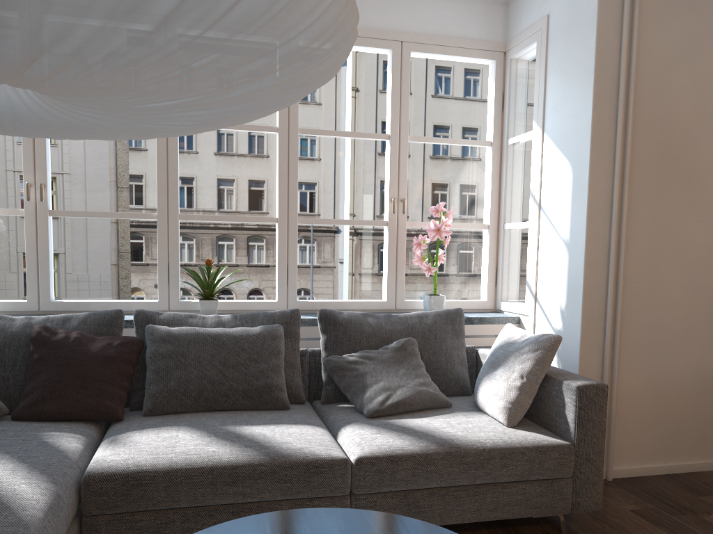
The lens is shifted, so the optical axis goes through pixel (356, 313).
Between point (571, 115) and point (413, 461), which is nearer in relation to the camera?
point (413, 461)

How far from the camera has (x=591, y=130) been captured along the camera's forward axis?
3077 millimetres

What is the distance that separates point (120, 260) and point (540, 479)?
57914mm

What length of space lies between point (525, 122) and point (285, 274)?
27.6 metres

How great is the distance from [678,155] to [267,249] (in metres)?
54.9

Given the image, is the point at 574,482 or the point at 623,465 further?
the point at 623,465

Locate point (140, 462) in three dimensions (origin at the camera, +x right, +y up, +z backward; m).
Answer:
(-0.77, -0.53, -2.20)

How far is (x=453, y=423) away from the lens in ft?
8.85

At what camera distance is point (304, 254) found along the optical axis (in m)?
56.8

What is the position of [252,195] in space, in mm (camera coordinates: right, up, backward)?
(-9598, 10851, -56775)

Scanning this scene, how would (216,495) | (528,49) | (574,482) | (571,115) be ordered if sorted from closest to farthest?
1. (216,495)
2. (574,482)
3. (571,115)
4. (528,49)

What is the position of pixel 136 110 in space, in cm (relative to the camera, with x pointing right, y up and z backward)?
(-43, 40, -121)

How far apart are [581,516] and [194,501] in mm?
1734

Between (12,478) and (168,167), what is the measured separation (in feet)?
6.73

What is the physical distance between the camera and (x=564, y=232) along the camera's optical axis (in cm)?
331

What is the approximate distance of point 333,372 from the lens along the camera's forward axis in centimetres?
301

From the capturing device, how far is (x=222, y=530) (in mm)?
1546

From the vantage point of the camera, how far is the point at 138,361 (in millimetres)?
2933

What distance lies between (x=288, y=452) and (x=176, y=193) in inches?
73.6

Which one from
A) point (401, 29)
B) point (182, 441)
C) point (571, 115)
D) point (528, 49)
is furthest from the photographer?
point (528, 49)

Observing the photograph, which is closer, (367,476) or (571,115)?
(367,476)

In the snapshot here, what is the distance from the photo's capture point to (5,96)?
1.31m

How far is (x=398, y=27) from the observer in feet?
12.3
